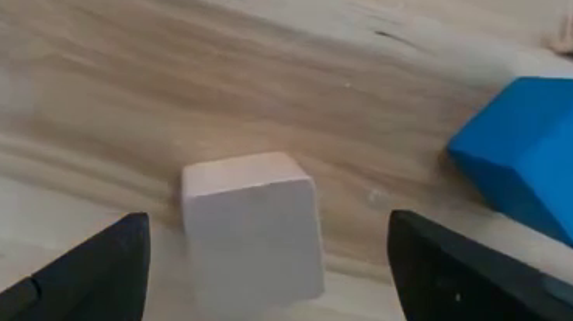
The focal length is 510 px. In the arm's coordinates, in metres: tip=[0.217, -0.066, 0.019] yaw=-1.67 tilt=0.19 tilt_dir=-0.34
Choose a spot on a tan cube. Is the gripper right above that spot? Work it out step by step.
Tan cube: pixel (250, 233)
Where the gripper would land: (272, 219)
Gap right in the image ≈ -0.005 m
Gap up in the image ≈ -0.003 m
Image right, in the arm's axes = (cos(yaw), sin(yaw)) = (cos(-1.67), sin(-1.67)) = (-0.099, -0.995)
Image up, in the arm's axes = (-sin(yaw), cos(yaw)) = (0.995, -0.099)
Move = gap right × image right + gap up × image up = -0.005 × (-0.099, -0.995) + (-0.003) × (0.995, -0.099) = (-0.002, 0.005) m
Goal = tip + move = (0.217, -0.066) + (-0.002, 0.005) = (0.215, -0.061) m
Distance to move = √((-0.002)² + 0.005²) = 0.005 m
Lined up (within 0.02 m)? 0.005 < 0.02, so yes
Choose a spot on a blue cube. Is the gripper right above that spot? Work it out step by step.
Blue cube: pixel (561, 157)
Where the gripper would land: (272, 219)
Gap right in the image ≈ 0.068 m
Gap up in the image ≈ 0.015 m
Image right, in the arm's axes = (cos(yaw), sin(yaw)) = (cos(-1.67), sin(-1.67)) = (-0.099, -0.995)
Image up, in the arm's axes = (-sin(yaw), cos(yaw)) = (0.995, -0.099)
Move = gap right × image right + gap up × image up = 0.068 × (-0.099, -0.995) + 0.015 × (0.995, -0.099) = (0.008, -0.069) m
Goal = tip + move = (0.217, -0.066) + (0.008, -0.069) = (0.225, -0.135) m
Distance to move = √(0.008² + (-0.069)²) = 0.069 m
Lined up (within 0.02 m)? 0.069 ≥ 0.02, so no
